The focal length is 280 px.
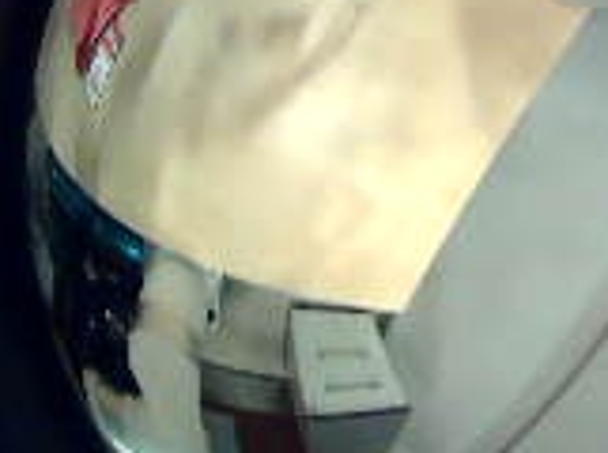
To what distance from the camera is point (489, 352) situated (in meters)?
0.772

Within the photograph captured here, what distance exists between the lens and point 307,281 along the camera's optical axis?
17.17 inches

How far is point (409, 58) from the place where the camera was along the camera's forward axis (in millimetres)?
279

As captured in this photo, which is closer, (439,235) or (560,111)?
(439,235)

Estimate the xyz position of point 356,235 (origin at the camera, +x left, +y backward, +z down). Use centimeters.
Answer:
(-6.8, -39.9, 1.2)

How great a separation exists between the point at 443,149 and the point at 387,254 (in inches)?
6.71

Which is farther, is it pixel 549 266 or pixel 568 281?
pixel 549 266

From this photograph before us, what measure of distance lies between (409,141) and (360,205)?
0.101 metres

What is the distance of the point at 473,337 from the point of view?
844 millimetres

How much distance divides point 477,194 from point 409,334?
0.684 metres

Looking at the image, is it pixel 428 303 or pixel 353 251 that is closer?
pixel 353 251

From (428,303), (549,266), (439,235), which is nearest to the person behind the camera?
(439,235)

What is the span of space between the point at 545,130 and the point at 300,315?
1.244 m

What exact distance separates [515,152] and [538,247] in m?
0.359

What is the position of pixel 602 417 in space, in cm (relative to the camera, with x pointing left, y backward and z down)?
(-55.8, -38.5, 53.9)

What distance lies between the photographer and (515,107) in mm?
289

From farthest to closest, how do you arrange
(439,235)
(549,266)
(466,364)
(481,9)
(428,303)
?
(428,303)
(466,364)
(549,266)
(439,235)
(481,9)

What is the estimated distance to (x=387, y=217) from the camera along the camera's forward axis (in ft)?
1.257

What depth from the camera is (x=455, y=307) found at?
3.124 ft

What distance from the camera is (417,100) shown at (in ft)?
0.990

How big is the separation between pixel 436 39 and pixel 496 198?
753 mm

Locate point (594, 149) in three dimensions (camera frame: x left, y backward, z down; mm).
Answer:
(-718, -453, -191)

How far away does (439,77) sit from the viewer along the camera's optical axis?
11.20 inches
